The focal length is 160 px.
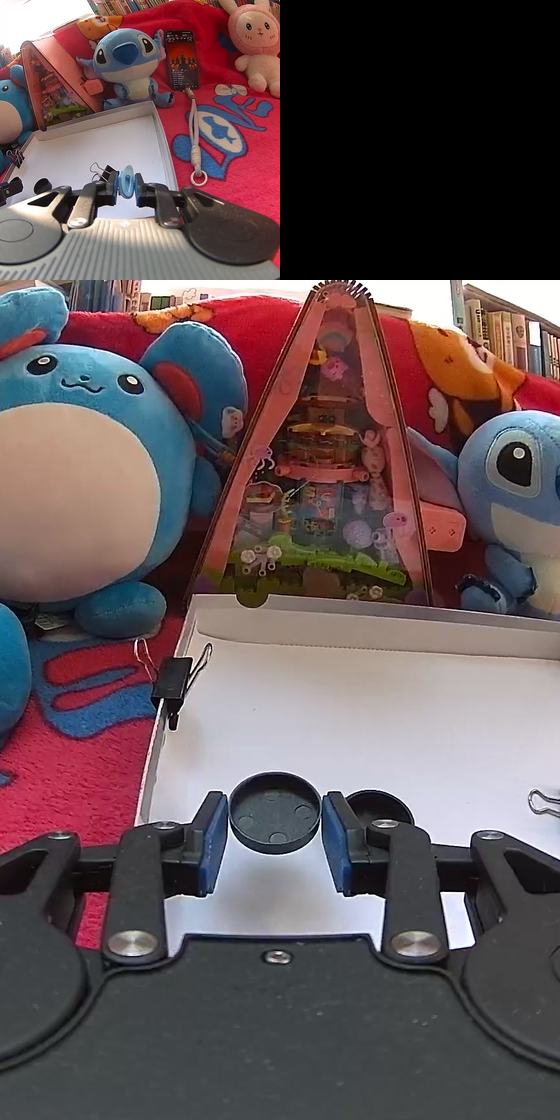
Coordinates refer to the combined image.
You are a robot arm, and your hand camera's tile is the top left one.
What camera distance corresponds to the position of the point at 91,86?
349mm

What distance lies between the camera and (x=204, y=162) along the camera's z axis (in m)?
0.220

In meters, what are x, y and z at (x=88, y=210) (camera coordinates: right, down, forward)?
(-0.022, 0.032, 0.064)

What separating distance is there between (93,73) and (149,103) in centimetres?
15.7

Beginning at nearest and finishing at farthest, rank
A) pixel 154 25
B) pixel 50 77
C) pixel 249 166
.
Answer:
pixel 249 166, pixel 50 77, pixel 154 25

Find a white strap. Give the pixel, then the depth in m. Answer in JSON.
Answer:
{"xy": [195, 138], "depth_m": 0.244}

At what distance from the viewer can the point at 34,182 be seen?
249mm

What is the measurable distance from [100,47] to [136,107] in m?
0.150

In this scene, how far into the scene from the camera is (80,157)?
0.924ft

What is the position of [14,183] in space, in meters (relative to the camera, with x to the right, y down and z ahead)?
(-0.175, 0.064, 0.170)

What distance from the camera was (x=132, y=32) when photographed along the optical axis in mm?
277

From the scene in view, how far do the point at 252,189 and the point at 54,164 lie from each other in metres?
0.335

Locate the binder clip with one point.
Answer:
[106,172]

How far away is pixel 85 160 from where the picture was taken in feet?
0.898

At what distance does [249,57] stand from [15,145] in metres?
0.711

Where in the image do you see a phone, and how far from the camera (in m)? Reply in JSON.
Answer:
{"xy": [183, 60], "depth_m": 0.377}

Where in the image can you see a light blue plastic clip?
(126, 182)

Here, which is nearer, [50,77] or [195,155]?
[195,155]

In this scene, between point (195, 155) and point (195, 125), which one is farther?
point (195, 125)

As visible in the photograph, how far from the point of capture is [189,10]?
304 millimetres

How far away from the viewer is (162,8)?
327 mm
